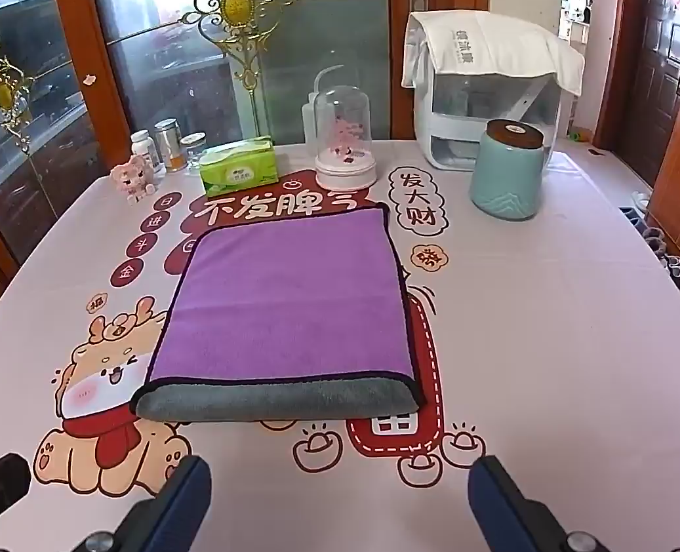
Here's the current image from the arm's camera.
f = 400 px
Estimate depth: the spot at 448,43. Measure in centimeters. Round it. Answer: 54
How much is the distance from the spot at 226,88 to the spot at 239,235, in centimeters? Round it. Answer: 43
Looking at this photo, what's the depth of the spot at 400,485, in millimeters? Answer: 303
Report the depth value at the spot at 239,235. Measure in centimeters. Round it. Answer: 58
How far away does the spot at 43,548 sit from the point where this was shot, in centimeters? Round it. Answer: 25
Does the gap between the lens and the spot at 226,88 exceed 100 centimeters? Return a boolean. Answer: false
